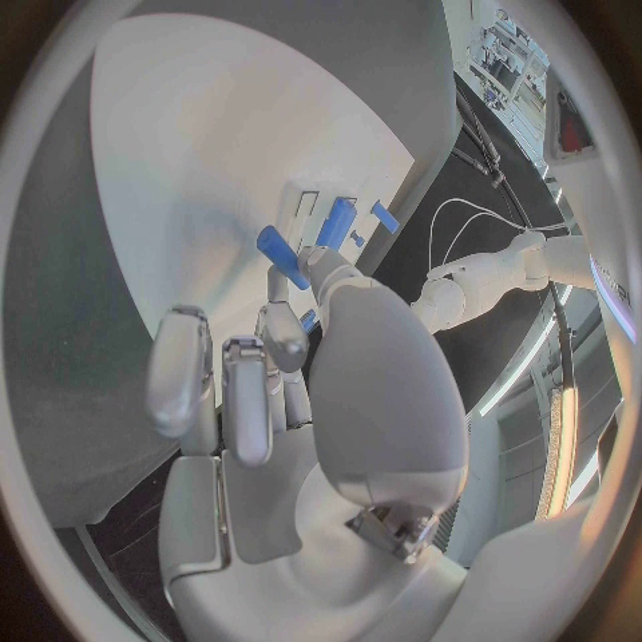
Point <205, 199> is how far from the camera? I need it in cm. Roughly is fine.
8 centimetres
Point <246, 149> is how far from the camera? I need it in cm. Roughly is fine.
7 centimetres
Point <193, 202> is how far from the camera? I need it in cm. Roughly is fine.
7 centimetres
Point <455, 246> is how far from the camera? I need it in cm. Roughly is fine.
56 centimetres
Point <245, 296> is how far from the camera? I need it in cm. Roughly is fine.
16 centimetres
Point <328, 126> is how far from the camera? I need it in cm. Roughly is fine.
10 centimetres
